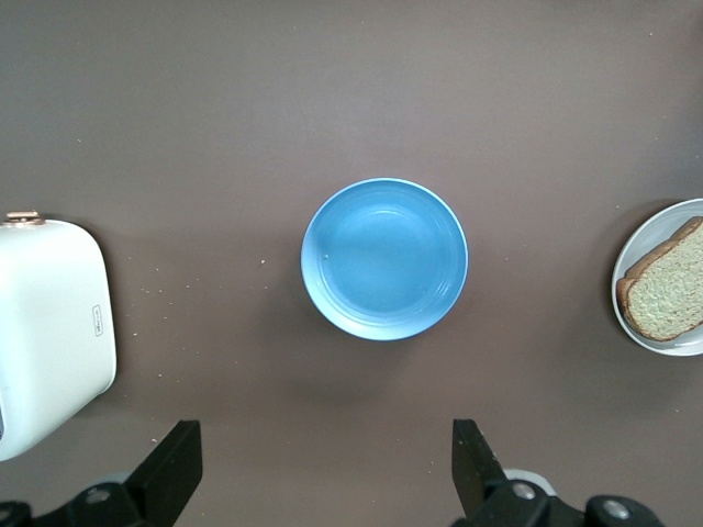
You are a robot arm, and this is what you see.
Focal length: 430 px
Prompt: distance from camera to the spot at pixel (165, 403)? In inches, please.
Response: 22.9

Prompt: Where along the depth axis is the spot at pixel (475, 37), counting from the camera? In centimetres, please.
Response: 47.6

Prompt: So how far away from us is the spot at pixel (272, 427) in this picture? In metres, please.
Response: 0.588

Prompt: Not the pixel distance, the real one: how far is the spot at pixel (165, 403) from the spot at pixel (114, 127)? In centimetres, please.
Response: 36.2

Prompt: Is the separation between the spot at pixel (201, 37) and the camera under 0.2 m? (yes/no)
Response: No

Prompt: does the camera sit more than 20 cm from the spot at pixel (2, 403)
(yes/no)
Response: Yes

